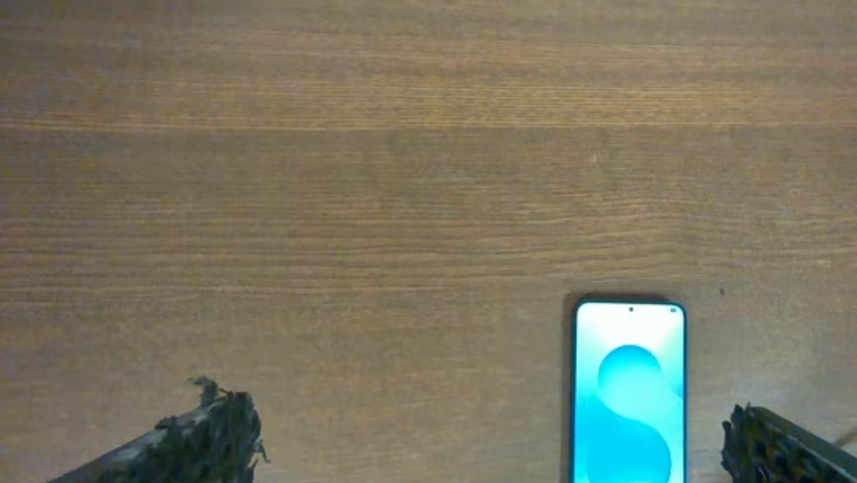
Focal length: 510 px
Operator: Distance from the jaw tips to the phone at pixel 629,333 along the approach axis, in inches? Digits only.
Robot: 8.0
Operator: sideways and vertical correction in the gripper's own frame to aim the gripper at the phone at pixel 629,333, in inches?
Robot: right 3.3 and down 4.8
